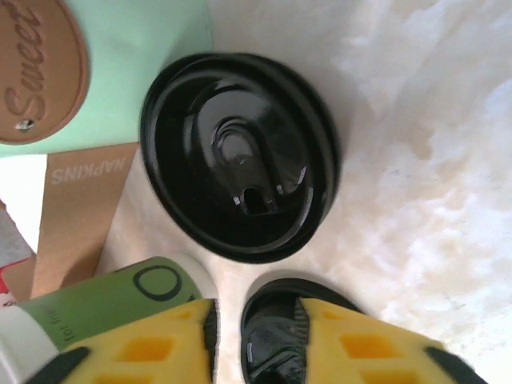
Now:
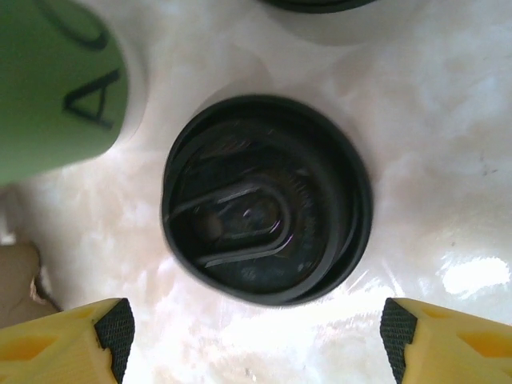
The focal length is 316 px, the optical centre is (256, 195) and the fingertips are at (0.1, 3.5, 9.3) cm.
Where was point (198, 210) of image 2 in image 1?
[270, 369]
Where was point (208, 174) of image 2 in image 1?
[264, 343]
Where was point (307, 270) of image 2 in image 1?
out of view
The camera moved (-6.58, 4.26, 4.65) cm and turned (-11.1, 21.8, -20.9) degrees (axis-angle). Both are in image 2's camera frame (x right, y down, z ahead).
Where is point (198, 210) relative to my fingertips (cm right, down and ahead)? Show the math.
Match in image 1: (270, 369)
Lens distortion: small
Without the rotation = (270, 369) rotated by (11.1, -21.8, 20.9) degrees = (97, 280)
Parallax in x = 97 − 198 = -101 px
Pixels from centre = 97 − 256 = -159 px
Depth = (focal length × move right − pixels from centre × move ahead) ÷ parallax = (316 × (-6.58) − (-159) × 4.65) ÷ (-101) = (-2079.28 − (-739.35)) ÷ (-101) = -1339.93 ÷ (-101) = 13.3 cm
Right of the camera = (x − centre x) × depth ÷ focal length = (198 − 256) × 13.3 ÷ 316 = -2.4 cm
Down from the camera = (y − centre y) × depth ÷ focal length = (210 − 195) × 13.3 ÷ 316 = 0.6 cm
From the fingertips = (right, down, depth) − fingertips = (-2.4, 0.6, 13.3) − (0.1, 3.5, 9.3) = (-2.5, -2.9, 4.0) cm
Between the fingers? no
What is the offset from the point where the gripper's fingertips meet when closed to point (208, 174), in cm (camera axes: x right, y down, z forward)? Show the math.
Match in image 1: (264, 343)
Lens distortion: small
Without the rotation = (264, 343) rotated by (11.1, -21.8, 20.9) degrees = (99, 255)
Parallax in x = 99 − 208 = -109 px
Pixels from centre = 99 − 256 = -157 px
Depth = (focal length × move right − pixels from centre × move ahead) ÷ parallax = (316 × (-6.58) − (-157) × 4.65) ÷ (-109) = (-2079.28 − (-730.05)) ÷ (-109) = -1349.23 ÷ (-109) = 12.4 cm
Right of the camera = (x − centre x) × depth ÷ focal length = (208 − 256) × 12.4 ÷ 316 = -1.9 cm
Down from the camera = (y − centre y) × depth ÷ focal length = (174 − 195) × 12.4 ÷ 316 = -0.8 cm
From the fingertips = (right, down, depth) − fingertips = (-1.9, -0.8, 12.4) − (0.1, 3.5, 9.3) = (-2.0, -4.3, 3.1) cm
Between the fingers? no
